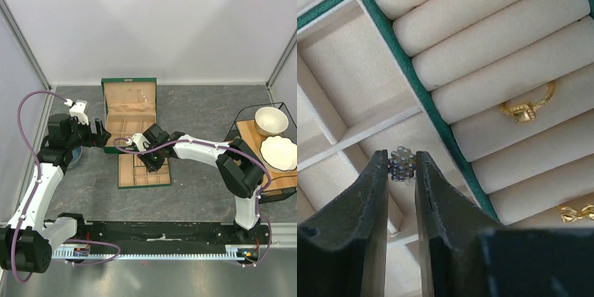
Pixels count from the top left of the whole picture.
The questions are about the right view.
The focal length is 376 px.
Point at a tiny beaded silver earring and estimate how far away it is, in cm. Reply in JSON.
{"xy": [404, 159], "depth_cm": 14.9}
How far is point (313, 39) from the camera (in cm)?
15.5
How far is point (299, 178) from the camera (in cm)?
18.2
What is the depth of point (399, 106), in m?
0.152
